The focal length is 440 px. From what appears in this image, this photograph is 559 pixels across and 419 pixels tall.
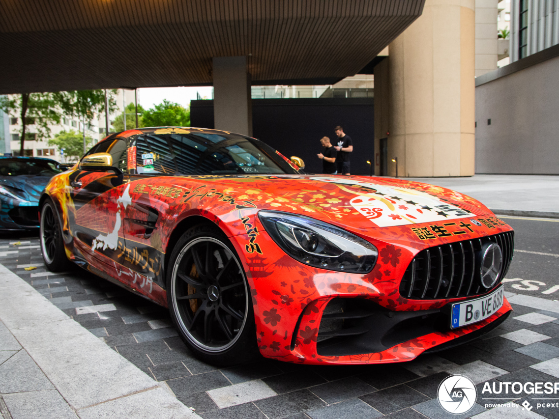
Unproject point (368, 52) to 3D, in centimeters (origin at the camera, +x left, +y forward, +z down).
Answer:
(-398, 1972, -702)

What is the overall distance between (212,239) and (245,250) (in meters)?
0.27

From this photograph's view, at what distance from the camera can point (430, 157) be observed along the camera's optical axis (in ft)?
74.1

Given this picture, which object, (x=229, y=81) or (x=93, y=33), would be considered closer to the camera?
(x=93, y=33)

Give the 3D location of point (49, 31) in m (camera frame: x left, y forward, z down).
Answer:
(8.10, 15.42, -6.28)

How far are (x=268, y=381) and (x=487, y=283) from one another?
1166 mm

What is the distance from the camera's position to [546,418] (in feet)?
5.59

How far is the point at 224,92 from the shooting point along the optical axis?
776 inches

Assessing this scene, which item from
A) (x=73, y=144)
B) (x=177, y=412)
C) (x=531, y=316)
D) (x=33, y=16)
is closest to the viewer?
(x=177, y=412)

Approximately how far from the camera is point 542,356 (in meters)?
2.26

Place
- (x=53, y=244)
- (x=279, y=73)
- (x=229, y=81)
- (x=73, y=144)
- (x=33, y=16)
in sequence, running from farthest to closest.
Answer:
(x=73, y=144) → (x=279, y=73) → (x=229, y=81) → (x=33, y=16) → (x=53, y=244)

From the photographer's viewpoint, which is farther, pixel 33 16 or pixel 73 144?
pixel 73 144

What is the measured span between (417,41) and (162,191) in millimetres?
22501

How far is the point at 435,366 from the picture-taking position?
217 cm

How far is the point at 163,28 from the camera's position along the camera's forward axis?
51.4 feet

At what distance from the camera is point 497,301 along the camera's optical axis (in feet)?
7.61

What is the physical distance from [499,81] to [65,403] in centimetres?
3089

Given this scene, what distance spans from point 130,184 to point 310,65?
2032 centimetres

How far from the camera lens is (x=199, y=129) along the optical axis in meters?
3.59

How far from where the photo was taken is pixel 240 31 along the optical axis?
1643 cm

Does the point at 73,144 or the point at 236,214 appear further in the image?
the point at 73,144

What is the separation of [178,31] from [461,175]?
15578 mm

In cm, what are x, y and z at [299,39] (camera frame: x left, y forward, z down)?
(-80, 1749, -676)
